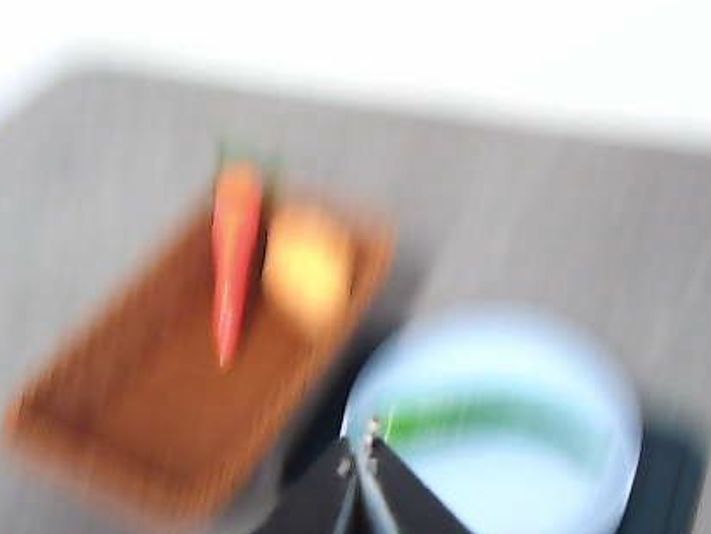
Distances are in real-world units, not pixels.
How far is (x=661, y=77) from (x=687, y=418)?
14.02 inches

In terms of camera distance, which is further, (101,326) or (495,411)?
(101,326)

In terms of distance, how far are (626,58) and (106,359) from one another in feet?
1.78

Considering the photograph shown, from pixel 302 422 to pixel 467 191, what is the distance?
293mm

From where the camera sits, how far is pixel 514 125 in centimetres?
80.9

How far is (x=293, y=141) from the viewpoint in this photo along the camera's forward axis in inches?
33.18

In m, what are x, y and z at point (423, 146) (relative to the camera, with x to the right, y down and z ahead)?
(0.070, -0.123, 0.807)

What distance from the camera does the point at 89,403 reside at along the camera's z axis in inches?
23.61

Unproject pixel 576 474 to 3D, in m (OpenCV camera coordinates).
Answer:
(0.147, 0.138, 0.513)

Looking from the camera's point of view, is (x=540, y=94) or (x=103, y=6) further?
(x=103, y=6)

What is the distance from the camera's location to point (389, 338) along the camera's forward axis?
0.63 metres

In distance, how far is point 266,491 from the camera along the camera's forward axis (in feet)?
1.79

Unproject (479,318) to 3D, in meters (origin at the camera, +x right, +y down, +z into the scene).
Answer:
(0.102, 0.042, 0.639)

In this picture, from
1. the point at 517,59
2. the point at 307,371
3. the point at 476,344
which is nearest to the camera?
the point at 307,371

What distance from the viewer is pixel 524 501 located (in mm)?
507

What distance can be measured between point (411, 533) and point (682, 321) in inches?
22.33

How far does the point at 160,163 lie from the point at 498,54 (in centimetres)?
37.3

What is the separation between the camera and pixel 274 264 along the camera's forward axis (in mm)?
623

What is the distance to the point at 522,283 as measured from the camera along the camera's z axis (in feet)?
2.16

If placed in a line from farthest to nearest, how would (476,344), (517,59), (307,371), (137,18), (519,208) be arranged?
(137,18)
(517,59)
(519,208)
(476,344)
(307,371)

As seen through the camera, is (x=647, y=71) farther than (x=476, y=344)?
Yes

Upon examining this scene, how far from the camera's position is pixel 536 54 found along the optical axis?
2.583 ft

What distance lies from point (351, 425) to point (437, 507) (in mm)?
446
